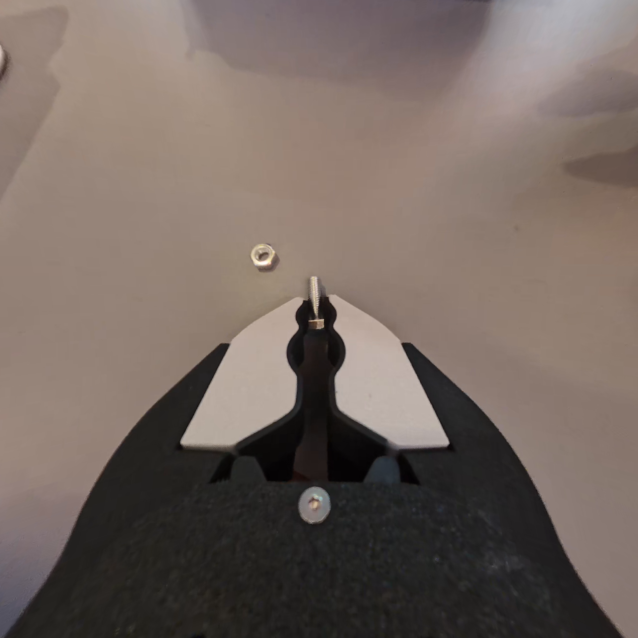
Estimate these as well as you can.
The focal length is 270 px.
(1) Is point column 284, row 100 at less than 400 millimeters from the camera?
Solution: Yes
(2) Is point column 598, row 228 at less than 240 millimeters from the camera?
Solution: Yes
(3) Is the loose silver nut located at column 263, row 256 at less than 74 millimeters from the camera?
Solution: No
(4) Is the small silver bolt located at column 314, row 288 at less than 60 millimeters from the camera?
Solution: No
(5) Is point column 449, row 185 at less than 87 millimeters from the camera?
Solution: No
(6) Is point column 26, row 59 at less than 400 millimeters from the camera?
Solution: Yes
